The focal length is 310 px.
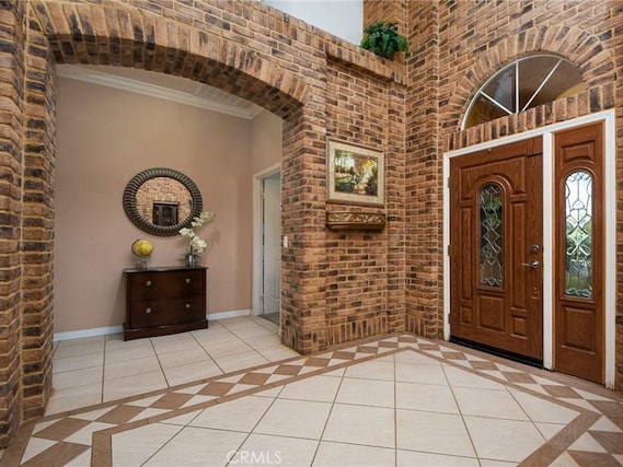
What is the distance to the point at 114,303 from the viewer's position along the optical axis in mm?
4109

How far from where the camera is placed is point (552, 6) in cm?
258

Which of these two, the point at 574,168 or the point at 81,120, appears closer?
the point at 574,168

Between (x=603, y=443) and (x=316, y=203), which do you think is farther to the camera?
(x=316, y=203)

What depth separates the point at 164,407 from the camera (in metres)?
2.17

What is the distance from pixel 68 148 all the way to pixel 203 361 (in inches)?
123

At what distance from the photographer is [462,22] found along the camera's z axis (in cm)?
326

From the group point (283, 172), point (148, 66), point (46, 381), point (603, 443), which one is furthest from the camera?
point (283, 172)

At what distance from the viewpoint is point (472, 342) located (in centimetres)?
319

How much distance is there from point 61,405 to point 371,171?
333cm

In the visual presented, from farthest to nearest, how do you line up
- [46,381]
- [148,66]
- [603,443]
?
[148,66] → [46,381] → [603,443]

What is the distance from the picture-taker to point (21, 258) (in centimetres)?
203

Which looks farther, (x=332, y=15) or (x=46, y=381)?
(x=332, y=15)

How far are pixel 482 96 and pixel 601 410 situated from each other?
9.44ft

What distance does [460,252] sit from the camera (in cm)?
326

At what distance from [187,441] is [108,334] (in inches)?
114

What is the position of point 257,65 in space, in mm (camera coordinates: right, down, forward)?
(-465, -1486, 2757)

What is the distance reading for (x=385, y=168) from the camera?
365 centimetres

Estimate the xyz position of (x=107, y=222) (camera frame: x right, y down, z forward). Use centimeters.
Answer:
(-260, -14, 410)

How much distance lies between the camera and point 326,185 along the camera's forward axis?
3191 mm

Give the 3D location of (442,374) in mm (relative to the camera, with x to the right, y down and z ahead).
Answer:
(1114, 1191, 2574)

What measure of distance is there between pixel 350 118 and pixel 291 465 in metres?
3.07

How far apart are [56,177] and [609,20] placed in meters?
5.62
